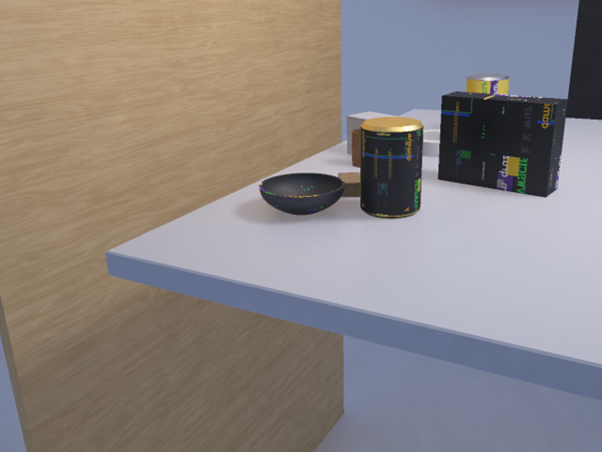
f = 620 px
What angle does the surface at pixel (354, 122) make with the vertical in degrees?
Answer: 1°
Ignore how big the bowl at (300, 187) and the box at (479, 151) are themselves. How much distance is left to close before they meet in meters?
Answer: 0.172 meters
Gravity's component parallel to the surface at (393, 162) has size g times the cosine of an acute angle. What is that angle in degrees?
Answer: 0°
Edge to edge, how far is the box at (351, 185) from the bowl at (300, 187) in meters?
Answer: 0.014 meters
